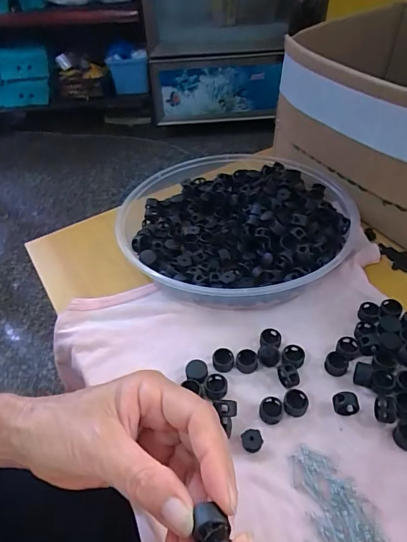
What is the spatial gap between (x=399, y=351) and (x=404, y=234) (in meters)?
0.136

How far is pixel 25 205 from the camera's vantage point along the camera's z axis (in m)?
1.420

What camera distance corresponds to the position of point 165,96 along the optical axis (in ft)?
5.078

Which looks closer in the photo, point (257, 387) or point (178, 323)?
point (257, 387)

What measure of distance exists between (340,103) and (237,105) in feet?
4.255

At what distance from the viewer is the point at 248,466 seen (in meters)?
0.252

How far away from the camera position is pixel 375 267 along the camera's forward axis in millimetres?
376

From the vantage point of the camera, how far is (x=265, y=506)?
237 mm

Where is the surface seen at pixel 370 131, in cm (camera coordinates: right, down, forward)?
(15.0, -12.6, 34.8)

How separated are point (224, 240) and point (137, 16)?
1421mm

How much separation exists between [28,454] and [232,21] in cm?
166.8

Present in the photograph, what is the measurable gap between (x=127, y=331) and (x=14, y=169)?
4.742 ft

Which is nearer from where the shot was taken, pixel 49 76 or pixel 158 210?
pixel 158 210

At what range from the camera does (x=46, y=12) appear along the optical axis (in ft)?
4.709

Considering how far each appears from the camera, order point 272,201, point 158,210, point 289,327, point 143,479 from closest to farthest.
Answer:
point 143,479 → point 289,327 → point 272,201 → point 158,210

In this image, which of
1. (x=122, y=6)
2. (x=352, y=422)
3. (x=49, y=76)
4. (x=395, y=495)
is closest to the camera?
(x=395, y=495)

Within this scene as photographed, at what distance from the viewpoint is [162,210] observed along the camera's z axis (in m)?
0.439

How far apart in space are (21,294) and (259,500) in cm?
104.0

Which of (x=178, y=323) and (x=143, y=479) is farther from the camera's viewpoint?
(x=178, y=323)

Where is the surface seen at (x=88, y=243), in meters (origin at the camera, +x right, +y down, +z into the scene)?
(-0.129, -0.031, 0.436)

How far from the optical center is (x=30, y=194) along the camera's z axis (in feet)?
4.917

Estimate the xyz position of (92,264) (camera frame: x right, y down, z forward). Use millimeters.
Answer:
(-118, -7, 412)

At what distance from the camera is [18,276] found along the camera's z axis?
1.173 meters
